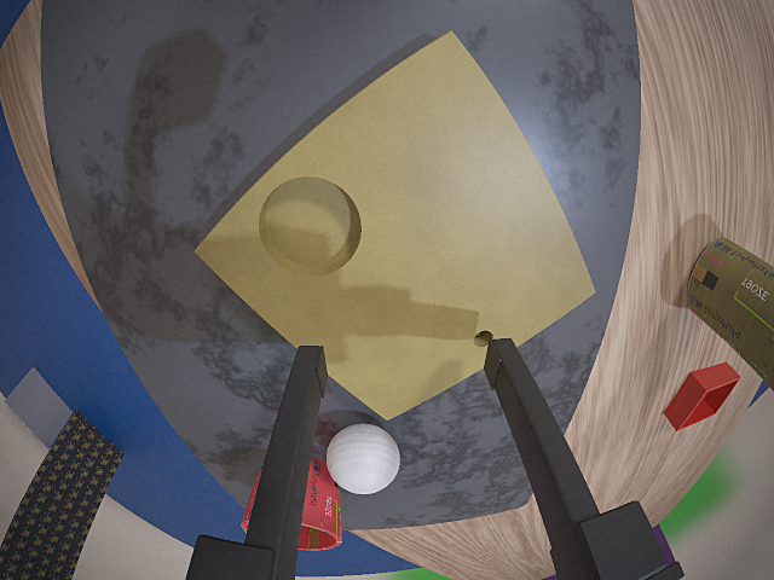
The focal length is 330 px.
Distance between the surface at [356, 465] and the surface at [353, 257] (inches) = 5
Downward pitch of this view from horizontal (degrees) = 61
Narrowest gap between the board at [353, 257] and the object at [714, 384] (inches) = 9
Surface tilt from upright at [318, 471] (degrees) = 9
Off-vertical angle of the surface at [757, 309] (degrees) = 0
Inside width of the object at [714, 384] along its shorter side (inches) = 2
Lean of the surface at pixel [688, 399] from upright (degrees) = 0
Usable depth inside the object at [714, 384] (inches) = 1
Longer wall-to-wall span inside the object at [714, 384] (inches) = 3
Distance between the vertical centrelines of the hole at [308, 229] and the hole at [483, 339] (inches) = 4
